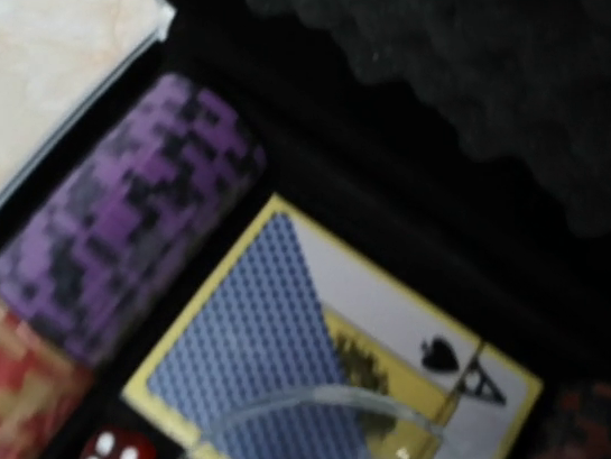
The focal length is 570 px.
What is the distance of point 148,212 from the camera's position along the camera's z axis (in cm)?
13.2

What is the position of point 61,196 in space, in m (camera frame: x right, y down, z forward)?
(-0.059, -0.008, 0.133)

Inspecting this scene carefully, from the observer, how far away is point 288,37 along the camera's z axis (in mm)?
144

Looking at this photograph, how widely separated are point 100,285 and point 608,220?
12.3 cm

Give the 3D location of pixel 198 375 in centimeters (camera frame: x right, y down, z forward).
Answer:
(-2.6, 3.6, 13.8)

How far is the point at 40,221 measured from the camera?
130 mm

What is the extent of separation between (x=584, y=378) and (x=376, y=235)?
0.068m

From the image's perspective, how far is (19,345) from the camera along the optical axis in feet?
0.387

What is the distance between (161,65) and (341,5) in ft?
0.191

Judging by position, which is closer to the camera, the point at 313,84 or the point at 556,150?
the point at 556,150

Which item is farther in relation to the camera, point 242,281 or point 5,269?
point 242,281

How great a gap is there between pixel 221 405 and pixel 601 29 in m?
0.114

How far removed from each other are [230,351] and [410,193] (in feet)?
0.198

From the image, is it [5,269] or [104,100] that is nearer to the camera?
[5,269]

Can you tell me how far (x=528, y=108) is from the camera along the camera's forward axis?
4.35 inches

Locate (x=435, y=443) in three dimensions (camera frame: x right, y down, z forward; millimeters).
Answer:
(29, 48, 123)

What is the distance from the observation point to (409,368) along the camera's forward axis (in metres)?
0.142

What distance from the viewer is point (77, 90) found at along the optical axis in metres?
0.185

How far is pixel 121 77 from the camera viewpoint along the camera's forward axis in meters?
0.154

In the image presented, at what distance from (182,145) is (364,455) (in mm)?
84

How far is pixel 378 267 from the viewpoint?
0.156 metres
